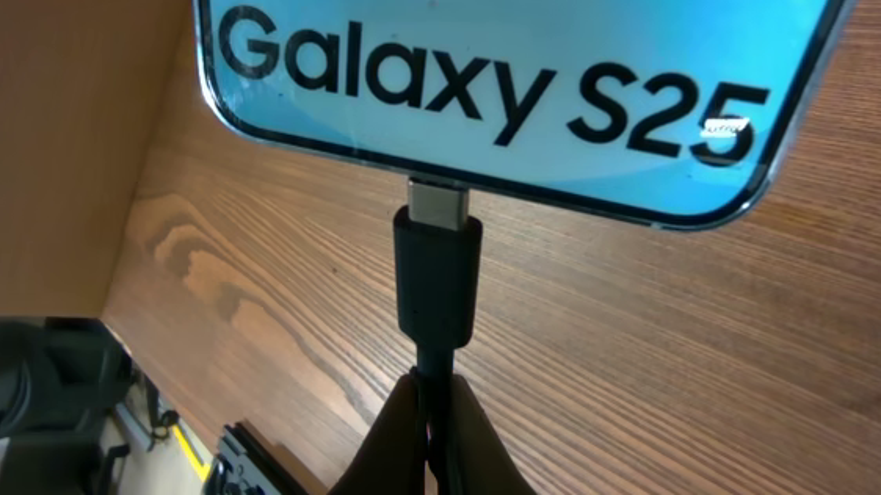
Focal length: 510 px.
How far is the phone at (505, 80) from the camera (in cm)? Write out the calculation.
True size ≈ 6.9 cm
Edge pixels: (203, 80), (817, 80)
Size in the image = 817 - 203 = 614 px
Distance from the camera = focal length · true size / size in the image = 510 · 6.9 / 614 = 5.7 cm
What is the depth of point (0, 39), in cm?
59.5
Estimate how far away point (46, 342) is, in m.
1.574
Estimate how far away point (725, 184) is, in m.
0.053
